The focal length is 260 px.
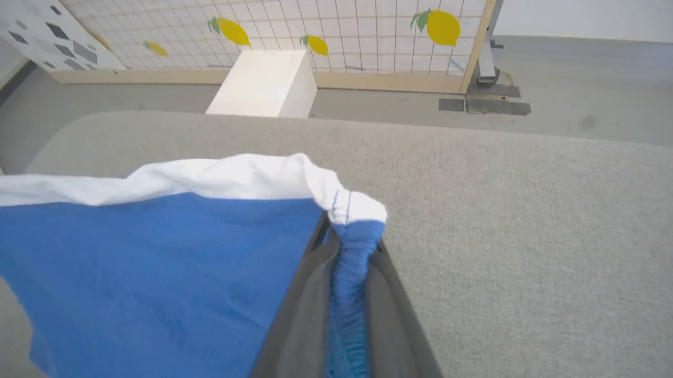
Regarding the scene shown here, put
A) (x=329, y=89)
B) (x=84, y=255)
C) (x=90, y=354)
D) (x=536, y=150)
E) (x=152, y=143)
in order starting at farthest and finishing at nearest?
(x=329, y=89)
(x=152, y=143)
(x=536, y=150)
(x=84, y=255)
(x=90, y=354)

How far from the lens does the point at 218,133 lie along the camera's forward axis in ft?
1.15

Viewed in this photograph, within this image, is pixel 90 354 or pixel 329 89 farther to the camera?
pixel 329 89

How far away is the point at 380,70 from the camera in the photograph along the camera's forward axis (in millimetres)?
759

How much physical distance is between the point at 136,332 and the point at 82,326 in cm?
4.3

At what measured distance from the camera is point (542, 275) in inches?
8.04

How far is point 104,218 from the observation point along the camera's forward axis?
0.719ft

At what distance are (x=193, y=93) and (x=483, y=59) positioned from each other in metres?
1.00

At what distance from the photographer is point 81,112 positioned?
1071 millimetres

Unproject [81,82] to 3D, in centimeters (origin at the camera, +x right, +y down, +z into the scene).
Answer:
(-120.1, -49.6, 117.1)

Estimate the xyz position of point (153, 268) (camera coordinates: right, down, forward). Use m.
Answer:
(-0.139, 0.061, 0.194)

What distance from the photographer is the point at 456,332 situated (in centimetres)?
19.4

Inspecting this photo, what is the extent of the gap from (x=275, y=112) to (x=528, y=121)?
26.51 inches

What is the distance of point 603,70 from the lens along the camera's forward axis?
28.66 inches

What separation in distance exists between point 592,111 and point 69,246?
1.06 metres

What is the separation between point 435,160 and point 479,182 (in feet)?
0.16

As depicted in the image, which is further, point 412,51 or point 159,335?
point 412,51

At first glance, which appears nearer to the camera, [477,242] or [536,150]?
[477,242]

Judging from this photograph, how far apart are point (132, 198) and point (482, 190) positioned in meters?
0.32

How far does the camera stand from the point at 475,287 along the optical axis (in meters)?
0.21

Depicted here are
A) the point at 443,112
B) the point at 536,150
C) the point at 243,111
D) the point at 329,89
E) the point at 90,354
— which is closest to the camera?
the point at 90,354

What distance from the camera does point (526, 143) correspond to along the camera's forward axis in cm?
27.9

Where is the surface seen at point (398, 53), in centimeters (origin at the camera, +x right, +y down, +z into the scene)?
(16.7, -36.4, 70.0)
